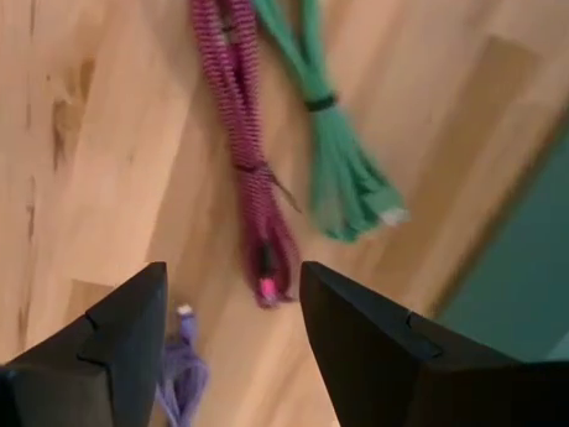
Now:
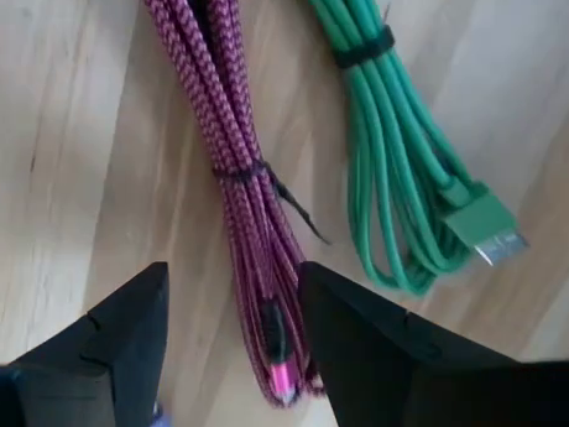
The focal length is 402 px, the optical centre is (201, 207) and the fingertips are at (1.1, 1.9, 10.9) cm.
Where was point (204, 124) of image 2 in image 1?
[233, 139]
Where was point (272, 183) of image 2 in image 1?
[269, 175]
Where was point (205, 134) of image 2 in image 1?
[233, 144]
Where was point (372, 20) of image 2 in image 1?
[329, 86]
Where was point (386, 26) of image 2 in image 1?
[336, 90]
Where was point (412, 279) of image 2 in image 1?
[346, 234]
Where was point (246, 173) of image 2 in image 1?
[255, 169]
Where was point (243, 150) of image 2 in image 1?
[254, 155]
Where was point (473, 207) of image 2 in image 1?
[380, 192]
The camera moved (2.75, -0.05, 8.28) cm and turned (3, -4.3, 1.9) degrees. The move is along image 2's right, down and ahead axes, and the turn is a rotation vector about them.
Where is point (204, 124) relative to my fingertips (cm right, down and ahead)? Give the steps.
Same point in image 1: (233, 139)
Lens distortion: small
Corrected for the turn = (233, 139) rotated by (-3, 4.3, -1.9) degrees = (261, 158)
Disparity in x = 261 - 204 = 57 px
Pixels from centre = 261 - 201 = 60 px
Depth = (focal length × move right - pixels from centre × move ahead) / disparity = (402 × 2.75 - 60 × 8.28) / 57 = (1105.5 - 496.8) / 57 = 608.7 / 57 = 10.7 cm
Right of the camera = (x - centre x) × depth / focal length = (204 - 201) × 10.7 / 402 = 0.1 cm
Down from the camera = (y - centre y) × depth / focal length = (124 - 207) × 10.7 / 402 = -2.2 cm
From the fingertips = (right, down, depth) - fingertips = (0.1, -2.2, 10.7) - (1.1, 1.9, 10.9) = (-1.0, -4.1, -0.2) cm
Between the fingers? no
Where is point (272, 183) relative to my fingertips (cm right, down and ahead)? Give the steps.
Same point in image 1: (269, 175)
Lens distortion: small
Corrected for the turn = (269, 175) rotated by (-3, 4.3, -1.9) degrees = (299, 193)
Disparity in x = 299 - 272 = 27 px
Pixels from centre = 299 - 201 = 98 px
Depth = (focal length × move right - pixels from centre × move ahead) / disparity = (402 × 2.75 - 98 × 8.28) / 27 = (1105.5 - 811.44) / 27 = 294.06 / 27 = 10.9 cm
Right of the camera = (x - centre x) × depth / focal length = (272 - 201) × 10.9 / 402 = 1.9 cm
Down from the camera = (y - centre y) × depth / focal length = (183 - 207) × 10.9 / 402 = -0.7 cm
From the fingertips = (right, down, depth) - fingertips = (1.9, -0.7, 10.9) - (1.1, 1.9, 10.9) = (0.8, -2.6, 0.0) cm
Between the fingers? no
